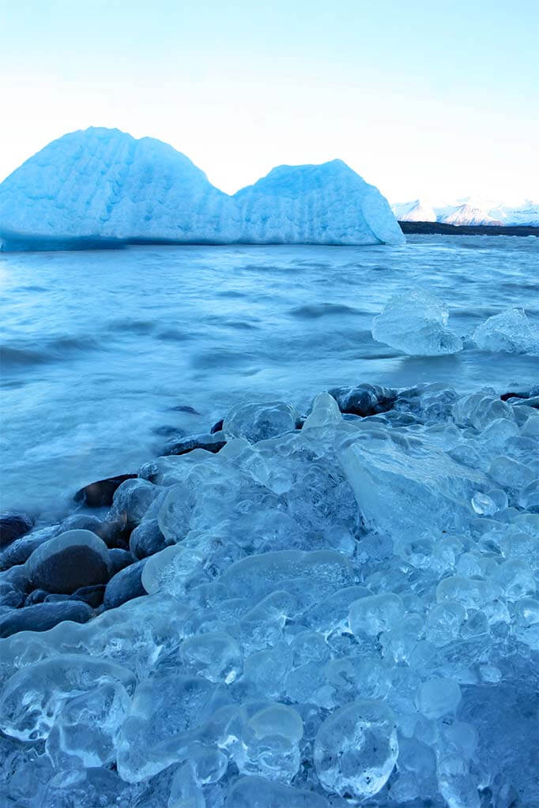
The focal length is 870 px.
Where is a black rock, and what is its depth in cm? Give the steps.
Location: (69, 562)
Endpoints: (27, 573), (112, 551)
Size in pixels = sqrt((112 - 27)^2 + (573 - 551)^2) = 88 px
Real size ≈ 17.2 cm
Depth = focal length * real size / size in pixels = 870 * 17.2 / 88 = 170.0 cm
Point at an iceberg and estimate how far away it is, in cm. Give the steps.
Location: (416, 325)
Endpoints: (378, 314), (461, 340)
Size in pixels = sqrt((461 - 378)^2 + (340 - 314)^2) = 87 px
Real size ≈ 38.2 cm
Depth = focal length * real size / size in pixels = 870 * 38.2 / 87 = 382.0 cm
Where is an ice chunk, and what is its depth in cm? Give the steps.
Location: (408, 484)
Endpoints: (340, 455), (473, 512)
Size in pixels = sqrt((473 - 340)^2 + (512 - 455)^2) = 145 px
Real size ≈ 26.7 cm
Depth = focal length * real size / size in pixels = 870 * 26.7 / 145 = 160.2 cm
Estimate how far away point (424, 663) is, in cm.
128.3
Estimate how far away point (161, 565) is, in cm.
152.0
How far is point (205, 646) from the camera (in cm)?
128.0
